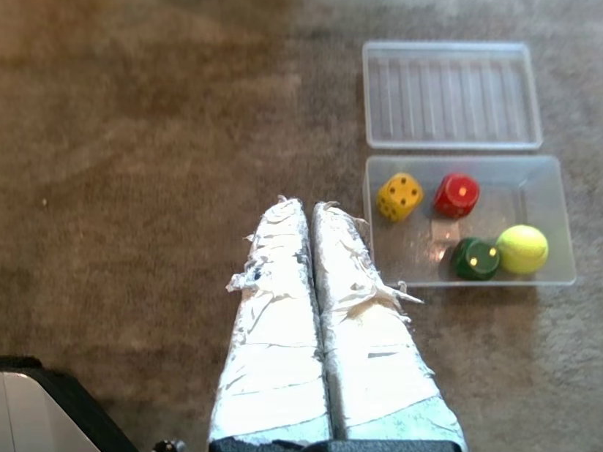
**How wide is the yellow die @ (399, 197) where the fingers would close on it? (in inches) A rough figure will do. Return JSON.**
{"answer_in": 3}

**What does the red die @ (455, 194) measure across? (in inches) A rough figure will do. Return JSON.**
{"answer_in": 2}

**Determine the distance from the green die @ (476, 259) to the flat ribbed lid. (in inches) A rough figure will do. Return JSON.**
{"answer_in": 11}

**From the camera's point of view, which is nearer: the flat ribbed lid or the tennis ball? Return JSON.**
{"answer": "tennis ball"}

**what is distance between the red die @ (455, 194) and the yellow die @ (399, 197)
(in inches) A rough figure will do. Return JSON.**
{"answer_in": 3}

